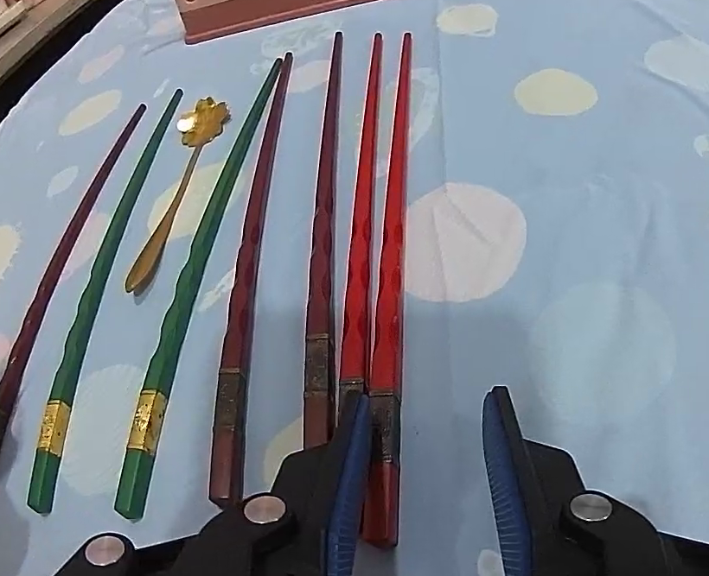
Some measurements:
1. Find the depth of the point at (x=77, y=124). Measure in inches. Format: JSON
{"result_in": 12.6}
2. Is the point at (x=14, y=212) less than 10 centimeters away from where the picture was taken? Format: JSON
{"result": false}
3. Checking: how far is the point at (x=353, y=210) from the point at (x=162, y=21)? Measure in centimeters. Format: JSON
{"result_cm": 34.6}
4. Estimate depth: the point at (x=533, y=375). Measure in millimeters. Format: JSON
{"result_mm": 131}
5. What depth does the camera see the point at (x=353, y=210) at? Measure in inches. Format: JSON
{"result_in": 7.3}
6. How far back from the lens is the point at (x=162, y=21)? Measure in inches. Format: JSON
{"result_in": 16.0}
